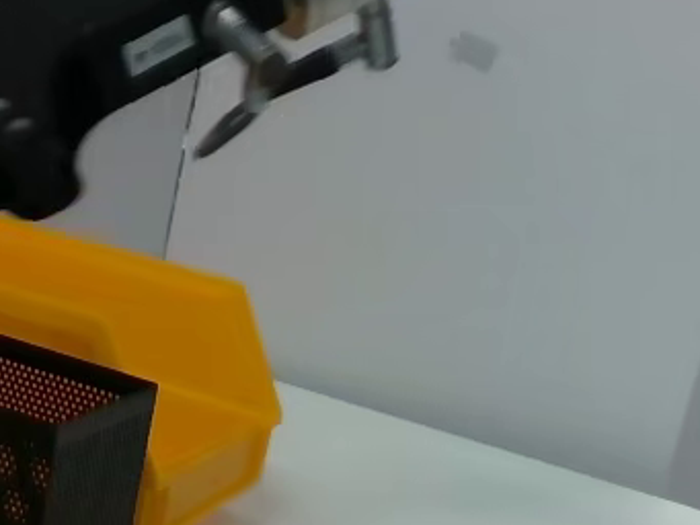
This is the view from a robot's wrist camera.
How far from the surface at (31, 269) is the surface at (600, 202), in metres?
Looks like 0.409 m.

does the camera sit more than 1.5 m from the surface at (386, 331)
no

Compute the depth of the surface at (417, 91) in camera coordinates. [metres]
Looks like 0.902 m.

